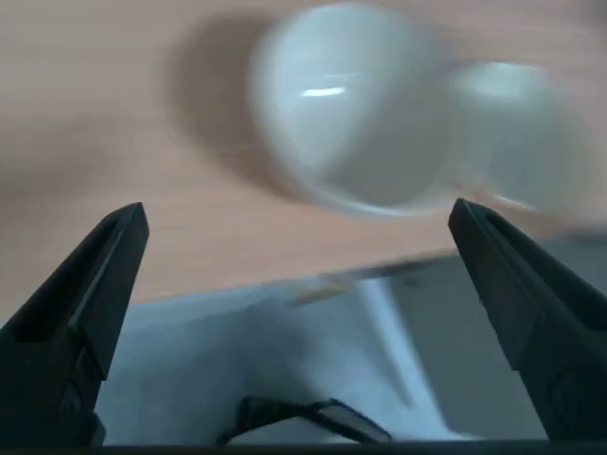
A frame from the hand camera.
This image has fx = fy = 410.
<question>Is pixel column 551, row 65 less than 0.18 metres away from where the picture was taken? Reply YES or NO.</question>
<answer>NO</answer>
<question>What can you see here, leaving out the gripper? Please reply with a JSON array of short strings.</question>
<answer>["white rounded dish", "second pale dish", "light wooden surface", "grey floor", "pale strip on the floor", "dark cable-like object"]</answer>
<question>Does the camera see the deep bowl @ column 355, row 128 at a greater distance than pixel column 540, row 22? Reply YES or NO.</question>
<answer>NO</answer>
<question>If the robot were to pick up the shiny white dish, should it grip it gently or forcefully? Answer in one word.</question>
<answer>Gently</answer>
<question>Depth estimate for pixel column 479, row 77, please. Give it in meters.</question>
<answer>0.385 metres</answer>
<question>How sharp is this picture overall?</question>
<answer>Quite blurry, apart from the gripper</answer>
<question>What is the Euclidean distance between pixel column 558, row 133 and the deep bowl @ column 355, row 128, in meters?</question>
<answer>0.224 metres</answer>
